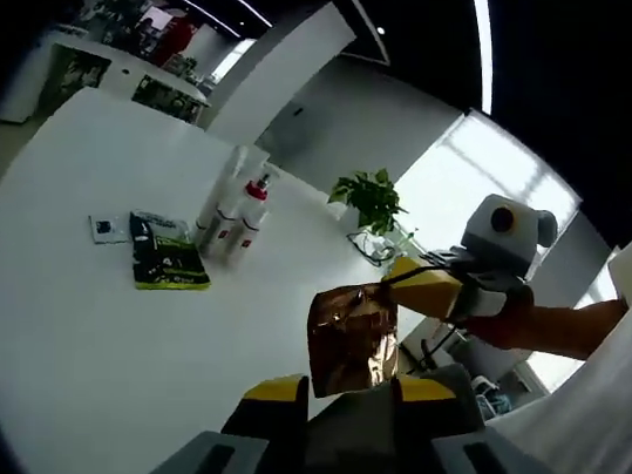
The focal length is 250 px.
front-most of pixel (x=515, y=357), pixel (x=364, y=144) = pixel (x=515, y=357)
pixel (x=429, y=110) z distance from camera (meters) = 2.5
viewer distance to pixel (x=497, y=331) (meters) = 0.2
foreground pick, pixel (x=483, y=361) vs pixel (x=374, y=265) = pixel (x=374, y=265)
